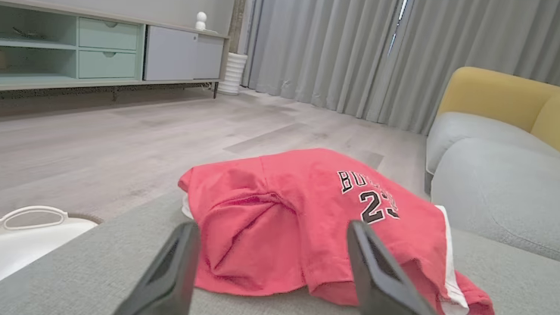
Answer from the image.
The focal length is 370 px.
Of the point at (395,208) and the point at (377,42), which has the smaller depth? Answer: point at (395,208)
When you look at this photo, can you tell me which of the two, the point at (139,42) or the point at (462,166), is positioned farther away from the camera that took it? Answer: point at (139,42)
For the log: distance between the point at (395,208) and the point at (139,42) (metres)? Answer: 2.17
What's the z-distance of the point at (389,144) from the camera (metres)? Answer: 2.82
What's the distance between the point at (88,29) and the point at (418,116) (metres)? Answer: 2.84
